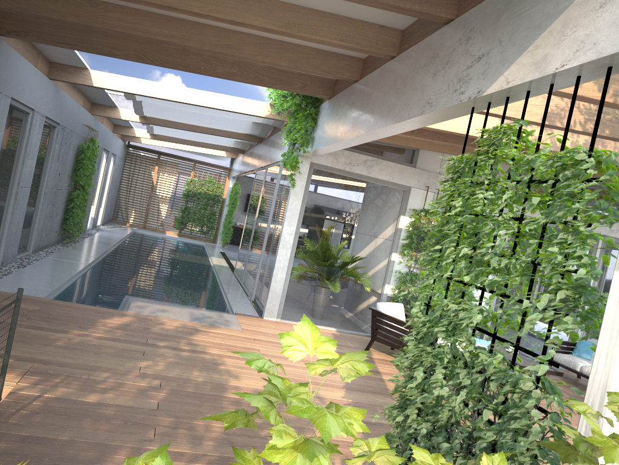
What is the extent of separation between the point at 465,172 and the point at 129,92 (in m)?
7.37

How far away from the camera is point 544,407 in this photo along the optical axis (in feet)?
23.0

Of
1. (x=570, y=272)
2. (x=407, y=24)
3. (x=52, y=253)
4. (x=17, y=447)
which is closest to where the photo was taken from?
(x=570, y=272)

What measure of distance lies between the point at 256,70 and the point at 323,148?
135 centimetres

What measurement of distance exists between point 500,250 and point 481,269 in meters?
0.19

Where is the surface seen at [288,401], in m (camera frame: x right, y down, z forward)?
(-0.05, 0.36, 1.15)

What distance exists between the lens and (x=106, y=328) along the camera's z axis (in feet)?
20.3

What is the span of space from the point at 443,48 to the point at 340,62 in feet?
7.39

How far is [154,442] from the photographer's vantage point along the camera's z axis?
3684 millimetres

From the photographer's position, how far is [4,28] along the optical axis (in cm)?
637

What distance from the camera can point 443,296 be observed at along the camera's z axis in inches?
137

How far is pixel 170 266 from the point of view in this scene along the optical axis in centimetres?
1302

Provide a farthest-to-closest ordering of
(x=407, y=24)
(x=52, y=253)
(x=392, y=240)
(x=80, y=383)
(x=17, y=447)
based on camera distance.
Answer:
(x=52, y=253) → (x=392, y=240) → (x=407, y=24) → (x=80, y=383) → (x=17, y=447)

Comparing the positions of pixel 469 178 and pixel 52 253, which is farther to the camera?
pixel 52 253

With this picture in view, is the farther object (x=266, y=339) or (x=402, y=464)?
(x=266, y=339)

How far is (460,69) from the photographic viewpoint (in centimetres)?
370

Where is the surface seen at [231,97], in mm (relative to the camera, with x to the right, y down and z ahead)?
(-1402, -2410, 9604)

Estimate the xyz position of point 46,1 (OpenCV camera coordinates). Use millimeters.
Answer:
(-2647, -2319, 5391)

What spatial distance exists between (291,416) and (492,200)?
269 cm

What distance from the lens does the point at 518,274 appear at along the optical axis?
8.95 ft

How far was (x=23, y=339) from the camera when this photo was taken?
517cm

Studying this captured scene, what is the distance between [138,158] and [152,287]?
12.9 metres

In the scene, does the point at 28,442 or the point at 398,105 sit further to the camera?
the point at 398,105
